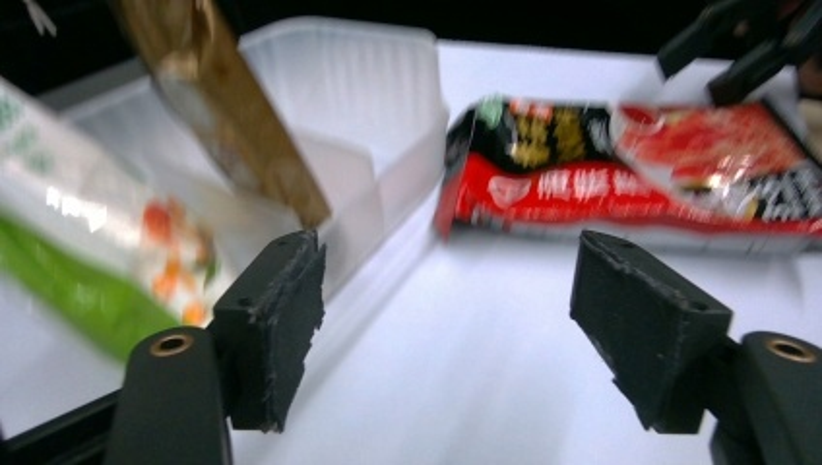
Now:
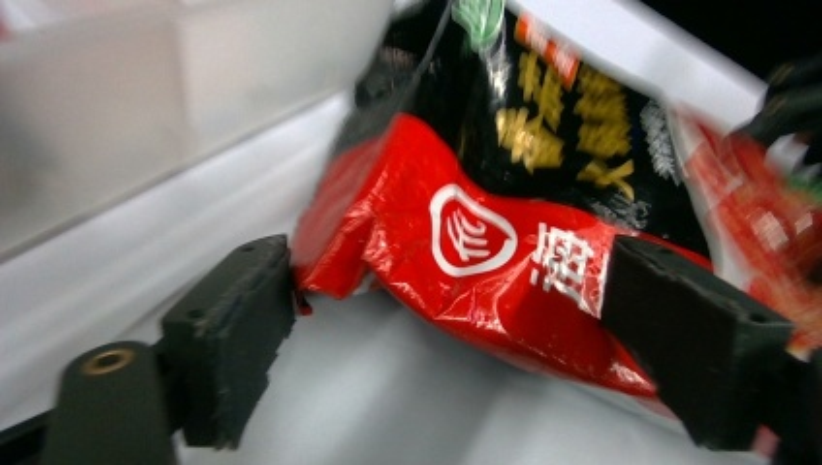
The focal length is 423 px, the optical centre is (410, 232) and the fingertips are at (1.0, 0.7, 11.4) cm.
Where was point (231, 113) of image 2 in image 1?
[395, 208]
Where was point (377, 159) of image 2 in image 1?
[461, 181]
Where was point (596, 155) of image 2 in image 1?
[565, 151]
